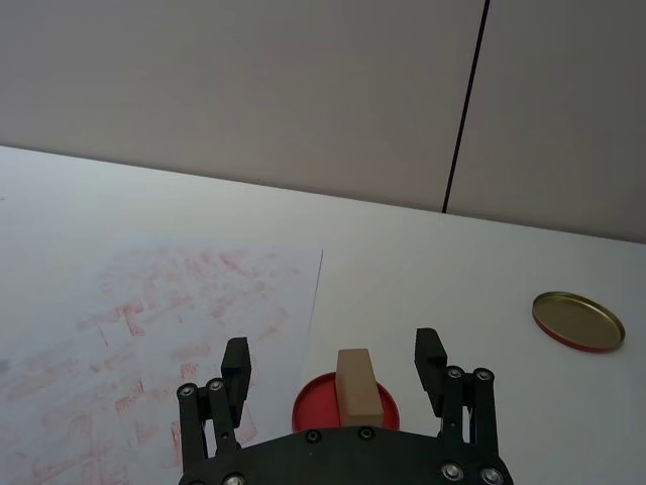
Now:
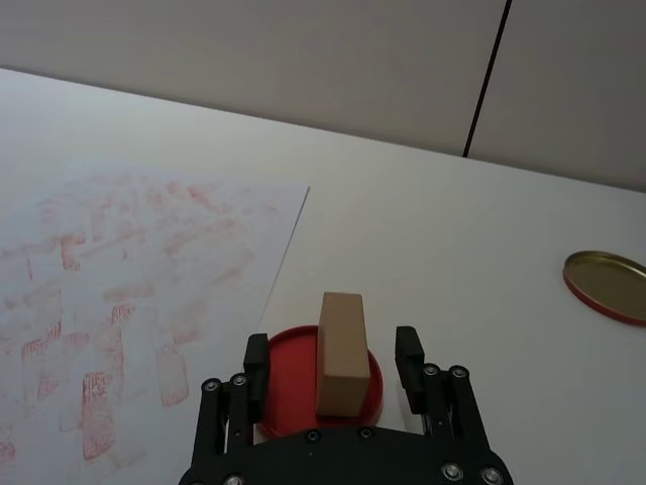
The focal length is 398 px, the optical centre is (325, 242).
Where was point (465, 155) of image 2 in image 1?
[444, 210]
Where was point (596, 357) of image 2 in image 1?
[563, 379]
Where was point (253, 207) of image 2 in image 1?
[278, 270]
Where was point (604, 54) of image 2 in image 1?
[548, 130]
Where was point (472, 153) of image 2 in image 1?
[450, 208]
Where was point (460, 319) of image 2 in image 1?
[457, 356]
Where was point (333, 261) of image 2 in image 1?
[351, 314]
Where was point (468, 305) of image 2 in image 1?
[462, 344]
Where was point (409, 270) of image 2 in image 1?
[412, 317]
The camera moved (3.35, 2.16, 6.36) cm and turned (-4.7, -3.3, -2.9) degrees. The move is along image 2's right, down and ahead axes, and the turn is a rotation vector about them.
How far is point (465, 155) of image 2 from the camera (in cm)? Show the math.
Match in image 1: (444, 210)
Lens distortion: small
With the camera's turn undone = (444, 210) rotated by (4.7, 3.3, 2.9) degrees = (473, 183)
Parallax in y = 183 − 155 = 28 px
Pixels from centre = 183 − 242 = -59 px
Depth = (focal length × move down − pixels from centre × move ahead) / parallax = (398 × 2.16 − (-59) × 6.36) / 28 = (859.68 − (-375.24)) / 28 = 1234.92 / 28 = 44.1 cm
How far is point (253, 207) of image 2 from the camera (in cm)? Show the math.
Match in image 1: (278, 270)
Lens distortion: small
With the camera's turn undone = (278, 270) rotated by (4.7, 3.3, 2.9) degrees = (301, 235)
Parallax in x = 301 − 253 = 48 px
Pixels from centre = 301 − 325 = -24 px
Depth = (focal length × move right − pixels from centre × move ahead) / parallax = (398 × 3.35 − (-24) × 6.36) / 48 = (1333.3 − (-152.64)) / 48 = 1485.94 / 48 = 31.0 cm
